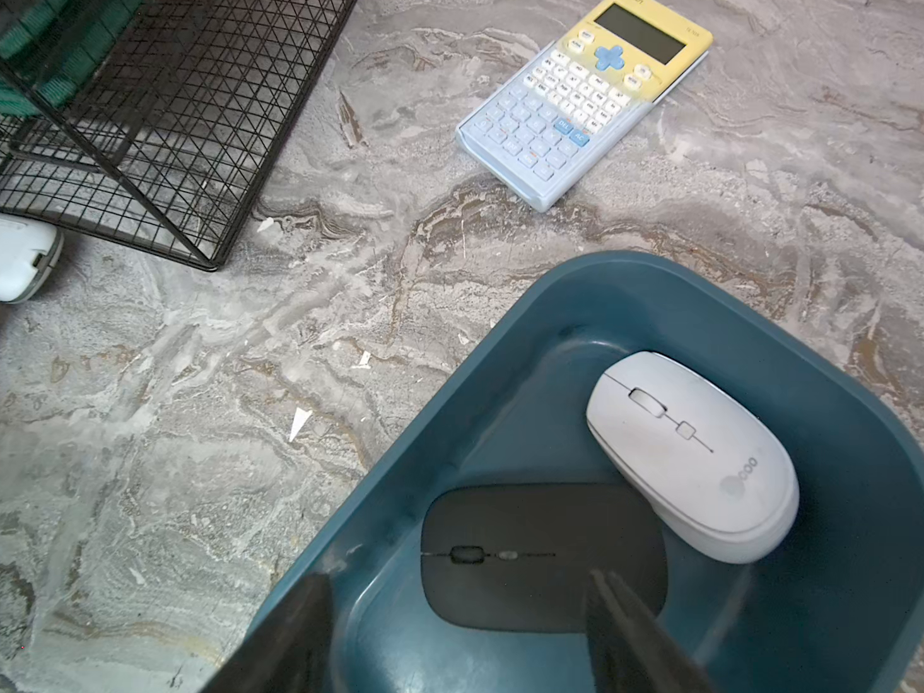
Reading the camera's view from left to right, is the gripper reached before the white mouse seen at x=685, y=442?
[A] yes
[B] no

[A]

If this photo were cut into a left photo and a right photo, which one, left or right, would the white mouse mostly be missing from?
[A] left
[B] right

[A]

